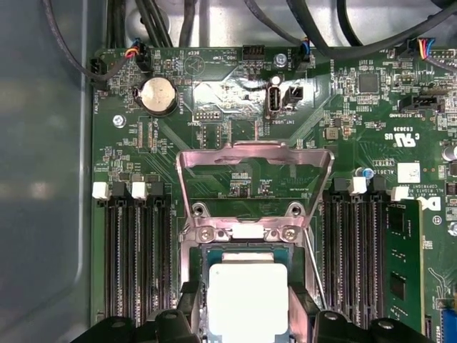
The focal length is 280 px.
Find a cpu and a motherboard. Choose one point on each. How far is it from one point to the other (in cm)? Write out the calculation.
Cpu: pixel (248, 300), depth ≈ 14.6 cm
Motherboard: pixel (215, 129), depth ≈ 16.5 cm
Gap across the image ≈ 9.3 cm
Depth gap = 16.5 - 14.6 = 1.9 cm
Total distance = sqrt(gap across the image^2 + depth gap^2) = sqrt(9.3^2 + 1.9^2) = 9.5 cm
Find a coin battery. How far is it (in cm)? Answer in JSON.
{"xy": [159, 95], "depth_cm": 16.0}
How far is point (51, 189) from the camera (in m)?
0.13
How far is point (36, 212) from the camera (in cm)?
12.1
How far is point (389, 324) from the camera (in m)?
0.10
